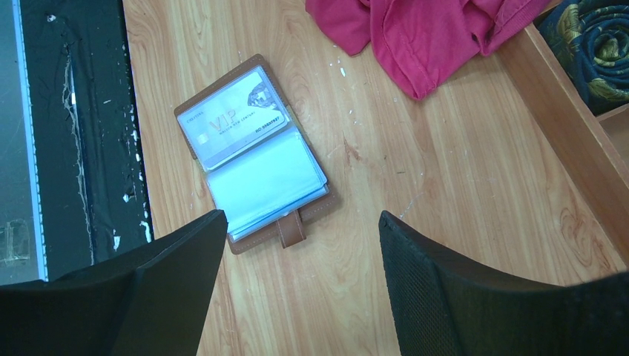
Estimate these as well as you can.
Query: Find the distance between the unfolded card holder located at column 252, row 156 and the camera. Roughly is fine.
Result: 0.29 metres
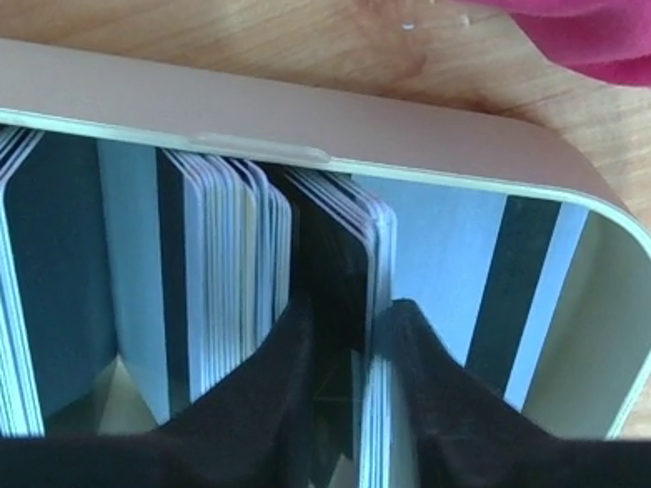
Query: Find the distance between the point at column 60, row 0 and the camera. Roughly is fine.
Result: 0.16 metres
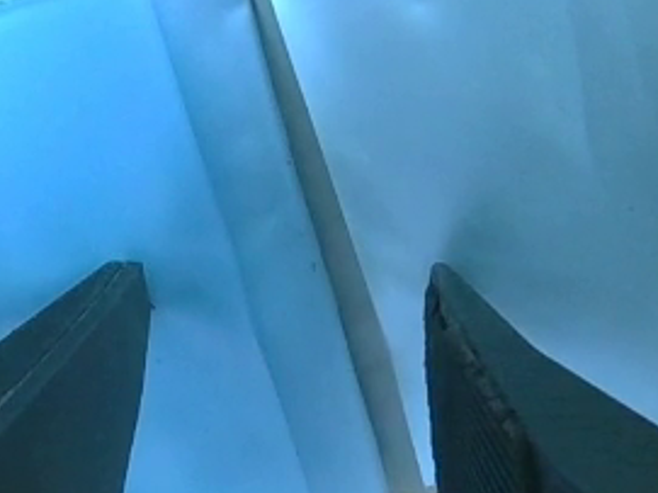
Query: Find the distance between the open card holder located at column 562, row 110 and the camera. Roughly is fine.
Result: 0.13 metres
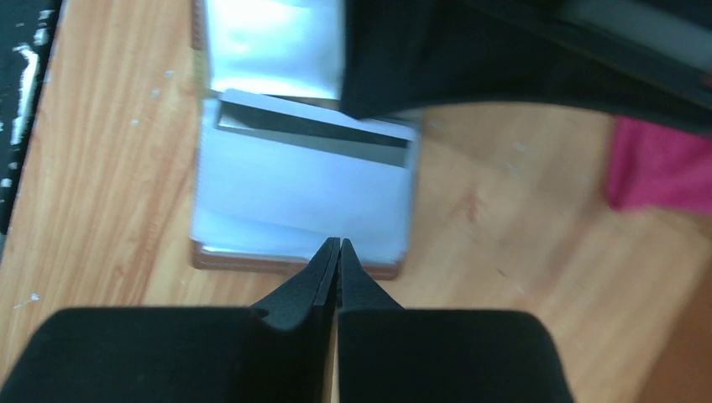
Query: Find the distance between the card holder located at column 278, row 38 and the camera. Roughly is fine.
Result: 0.15 metres
